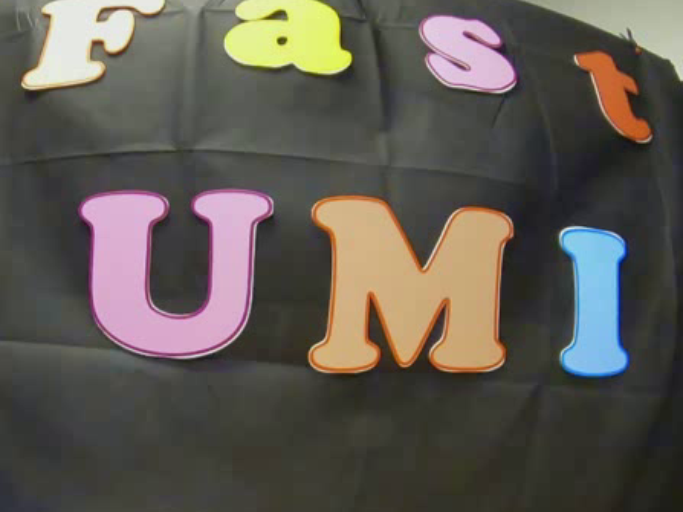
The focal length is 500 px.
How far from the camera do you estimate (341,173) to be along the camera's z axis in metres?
0.796

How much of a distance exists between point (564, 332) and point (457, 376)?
8.92 inches

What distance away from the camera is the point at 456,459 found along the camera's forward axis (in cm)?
76.0

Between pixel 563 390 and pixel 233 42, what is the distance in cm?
90.1

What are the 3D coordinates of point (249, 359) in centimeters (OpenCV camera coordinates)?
(-14.2, 18.5, 73.4)

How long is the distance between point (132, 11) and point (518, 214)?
830mm

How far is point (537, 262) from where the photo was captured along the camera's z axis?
0.811m

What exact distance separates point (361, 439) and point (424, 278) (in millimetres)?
309

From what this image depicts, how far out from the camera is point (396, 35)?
0.861 m

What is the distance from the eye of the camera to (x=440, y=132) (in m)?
0.828

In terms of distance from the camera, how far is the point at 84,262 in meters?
0.711

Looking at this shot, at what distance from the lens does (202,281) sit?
747 millimetres

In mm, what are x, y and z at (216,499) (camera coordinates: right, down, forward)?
(-186, 453, 683)

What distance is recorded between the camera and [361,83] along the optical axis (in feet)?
2.726

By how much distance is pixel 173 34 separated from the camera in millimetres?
813

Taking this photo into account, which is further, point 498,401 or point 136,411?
point 498,401

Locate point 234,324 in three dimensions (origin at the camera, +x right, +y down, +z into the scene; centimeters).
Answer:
(-16.8, 12.3, 73.9)

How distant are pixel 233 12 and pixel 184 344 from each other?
72.7cm

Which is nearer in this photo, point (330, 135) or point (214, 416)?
point (214, 416)

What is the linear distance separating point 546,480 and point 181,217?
830mm
